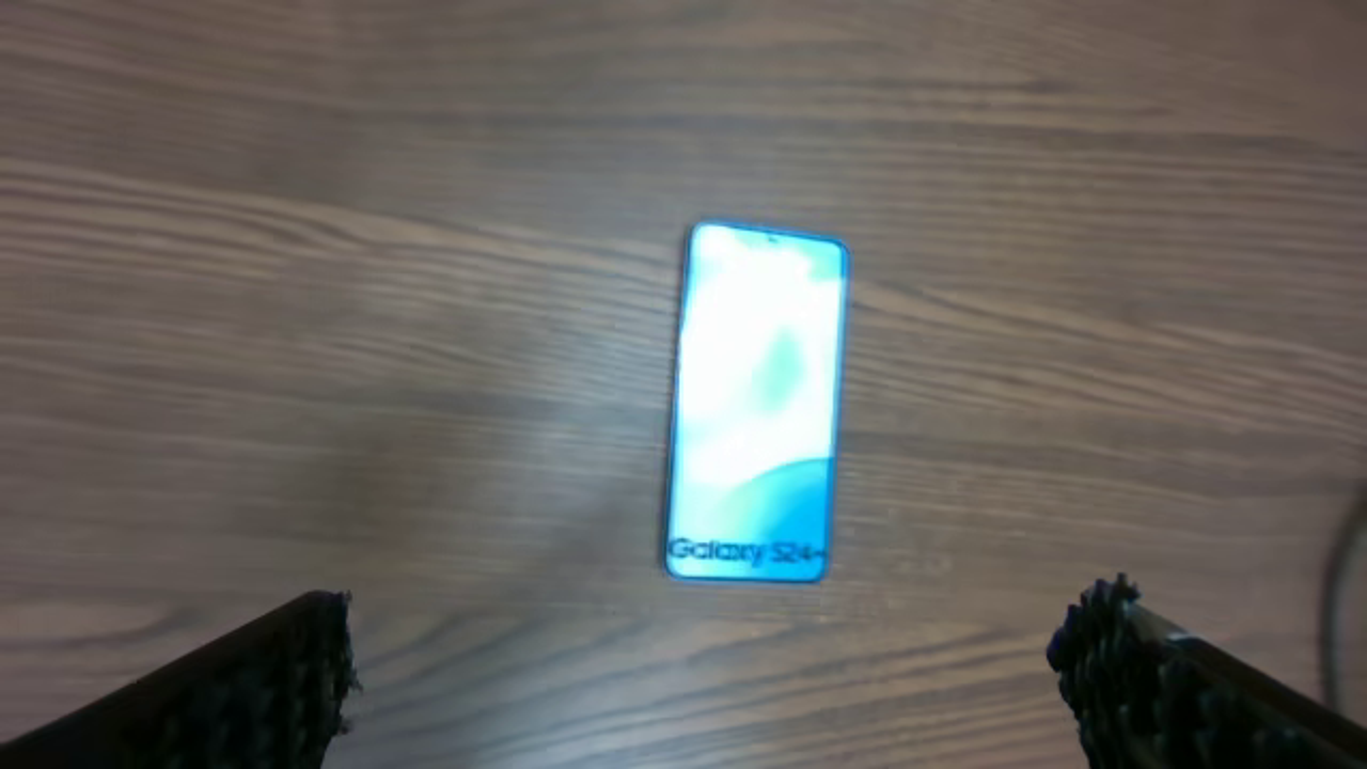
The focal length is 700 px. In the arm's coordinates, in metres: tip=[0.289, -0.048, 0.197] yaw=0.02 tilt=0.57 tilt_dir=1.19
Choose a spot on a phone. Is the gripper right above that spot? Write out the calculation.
Phone: at (765, 276)
Where the gripper would land: (566, 492)
Offset right in the picture ≈ 0.087 m
Offset up in the picture ≈ 0.096 m
Picture right, in the arm's axes = (cos(yaw), sin(yaw)) = (cos(0.02), sin(0.02)) = (1.000, 0.020)
Picture up, in the arm's axes = (-sin(yaw), cos(yaw)) = (-0.020, 1.000)
Move = offset right × picture right + offset up × picture up = 0.087 × (1.000, 0.020) + 0.096 × (-0.020, 1.000) = (0.085, 0.098) m
Target = tip + move = (0.289, -0.048) + (0.085, 0.098) = (0.374, 0.050) m
Distance to move = √(0.085² + 0.098²) = 0.130 m
Lined up (within 0.02 m)? 0.130 ≥ 0.02, so no
